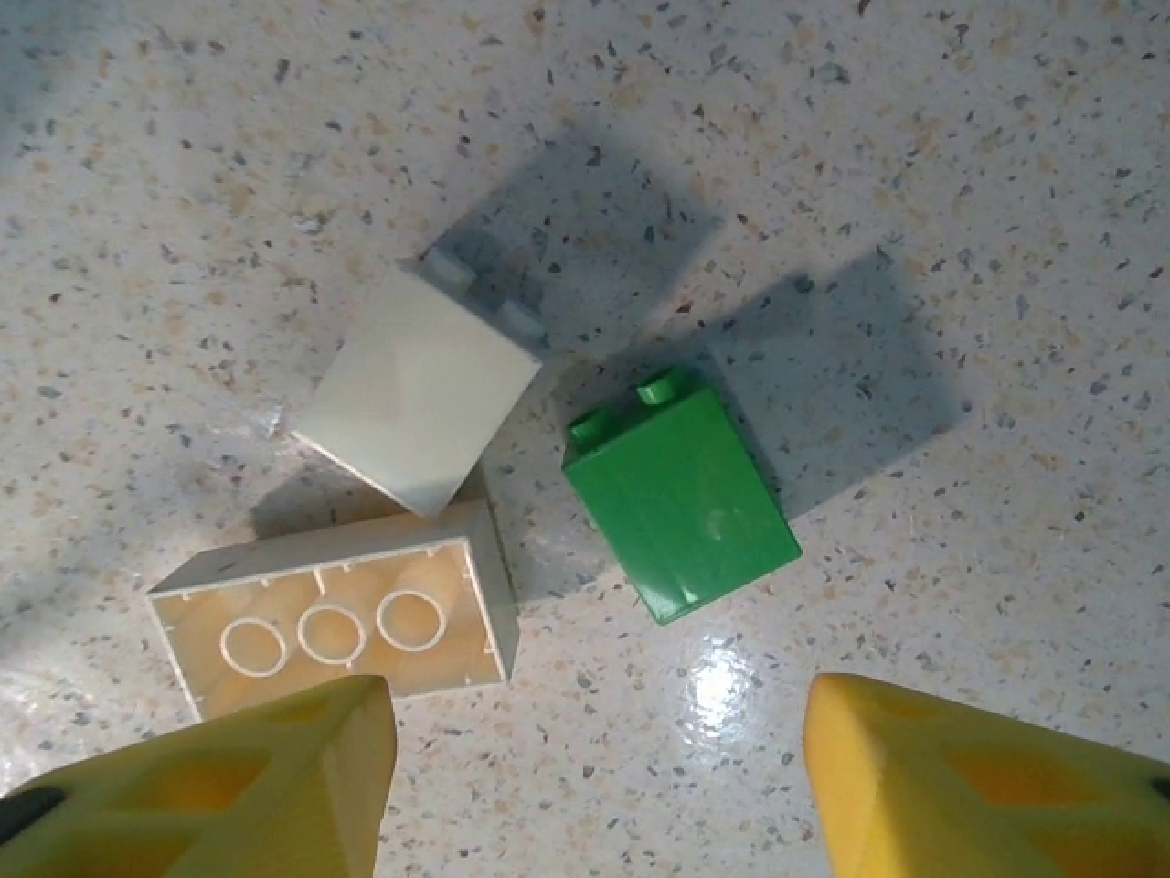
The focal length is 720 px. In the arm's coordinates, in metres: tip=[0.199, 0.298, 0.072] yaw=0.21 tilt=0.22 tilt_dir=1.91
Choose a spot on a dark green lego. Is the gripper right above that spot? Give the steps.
Dark green lego: at (668, 483)
Spot straight below the gripper: (605, 541)
Offset right in the picture ≈ 0.012 m
Offset up in the picture ≈ 0.017 m
Picture right, in the arm's axes = (cos(yaw), sin(yaw)) = (cos(0.21), sin(0.21)) = (0.978, 0.208)
Picture up, in the arm's axes = (-sin(yaw), cos(yaw)) = (-0.208, 0.978)
Move = offset right × picture right + offset up × picture up = 0.012 × (0.978, 0.208) + 0.017 × (-0.208, 0.978) = (0.008, 0.019) m
New position = tip + move = (0.199, 0.298) + (0.008, 0.019) = (0.207, 0.317) m
Distance to move = √(0.008² + 0.019²) = 0.021 m
Lined up (within 0.02 m)? 0.021 ≥ 0.02, so no
